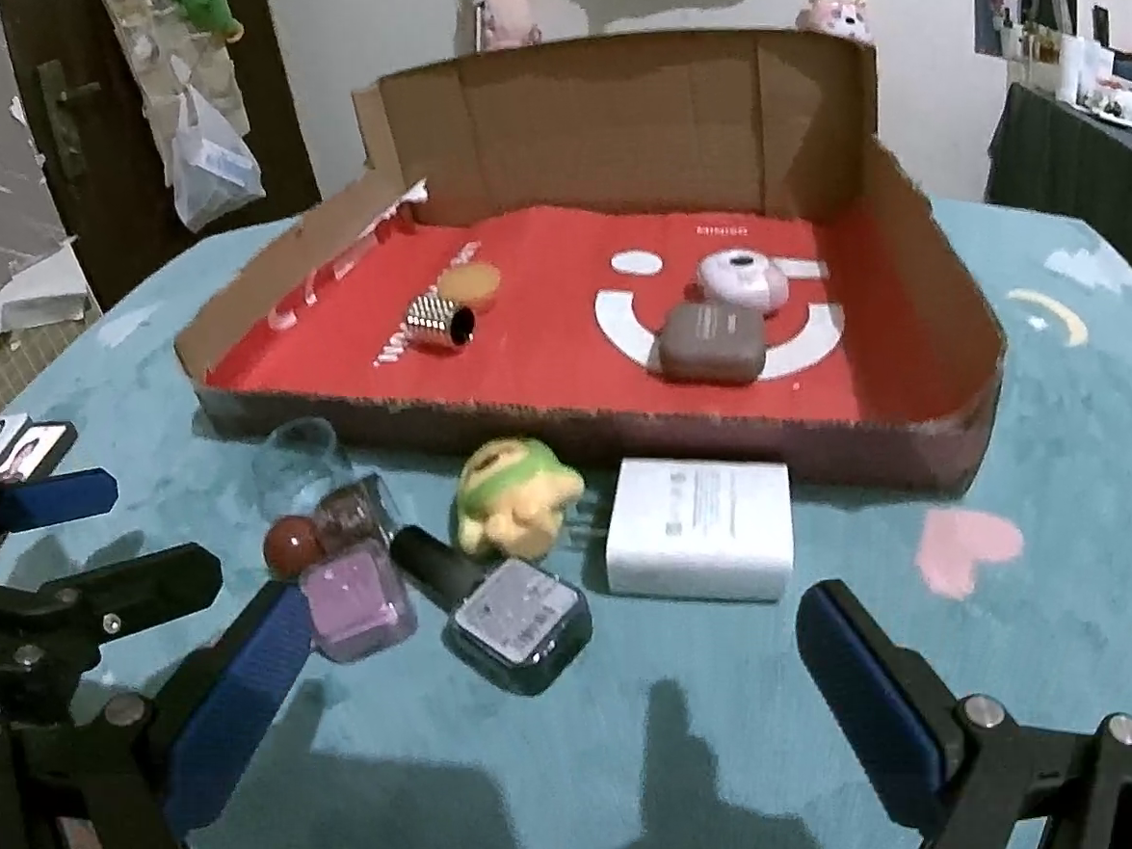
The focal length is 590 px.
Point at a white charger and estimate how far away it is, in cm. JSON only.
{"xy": [692, 529], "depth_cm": 17.5}
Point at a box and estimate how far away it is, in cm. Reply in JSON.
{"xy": [745, 137], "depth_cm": 35.5}
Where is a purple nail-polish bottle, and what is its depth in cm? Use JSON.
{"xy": [359, 602], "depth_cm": 18.0}
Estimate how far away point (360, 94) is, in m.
0.379
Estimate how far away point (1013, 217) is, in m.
0.378
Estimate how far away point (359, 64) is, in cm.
128.6
